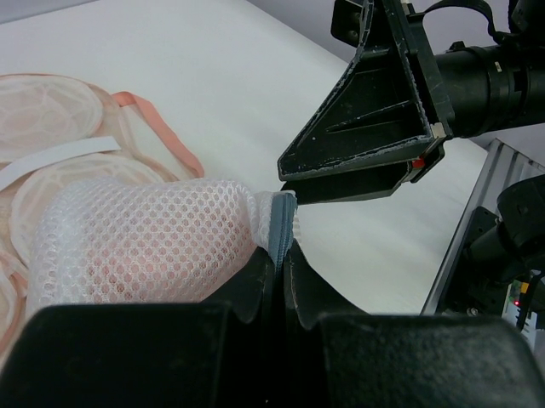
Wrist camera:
What depth does the camera see the spot at pixel (333, 45) at in millimeters?
=> About 680 mm
how much deeper in the frame is the spot at pixel (105, 71) than the spot at pixel (273, 249)
[millimeters]
=> About 358 mm
Find the depth of the spot at pixel (424, 183). [millimeters]
=> About 511 mm
Say the depth of the spot at pixel (401, 352). [millimeters]
=> About 31 mm
Estimate how far the spot at pixel (388, 100) lies from the spot at pixel (333, 45) in the physical scene. [millimeters]
=> About 563 mm
In terms of distance to the camera, which is greater: the spot at pixel (225, 91) or the spot at pixel (388, 100)?
=> The spot at pixel (225, 91)
Determine the distance from the spot at pixel (273, 249) to the spot at pixel (105, 71). [millimeters]
=> About 485 mm
The spot at pixel (424, 183) and the spot at pixel (401, 352): distance in millimeters?
=> About 528 mm
